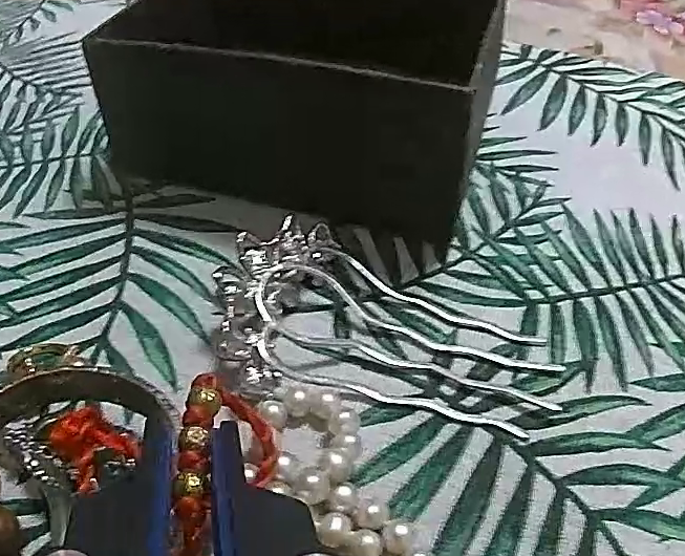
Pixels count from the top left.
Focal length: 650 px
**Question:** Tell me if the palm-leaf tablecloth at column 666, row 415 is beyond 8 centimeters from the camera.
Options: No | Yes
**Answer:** Yes

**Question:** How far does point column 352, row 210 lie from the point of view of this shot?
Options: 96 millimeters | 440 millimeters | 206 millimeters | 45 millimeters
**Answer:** 206 millimeters

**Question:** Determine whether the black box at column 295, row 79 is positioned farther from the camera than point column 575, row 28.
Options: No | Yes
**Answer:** No

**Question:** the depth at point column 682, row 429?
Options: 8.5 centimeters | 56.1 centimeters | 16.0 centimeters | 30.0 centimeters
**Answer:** 16.0 centimeters

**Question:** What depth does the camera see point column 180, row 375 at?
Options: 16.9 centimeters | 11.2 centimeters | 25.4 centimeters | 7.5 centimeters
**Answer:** 16.9 centimeters

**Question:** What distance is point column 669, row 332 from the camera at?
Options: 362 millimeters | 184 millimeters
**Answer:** 184 millimeters

